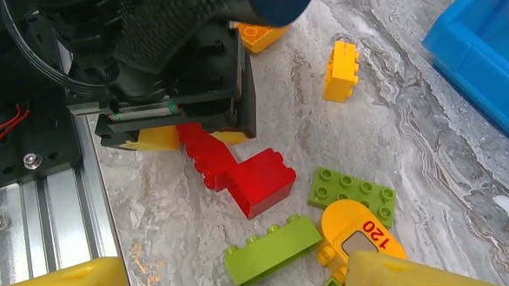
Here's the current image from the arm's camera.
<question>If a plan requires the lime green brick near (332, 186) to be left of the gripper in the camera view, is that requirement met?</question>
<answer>no</answer>
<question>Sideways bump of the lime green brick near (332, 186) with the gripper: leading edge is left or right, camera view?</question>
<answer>right</answer>
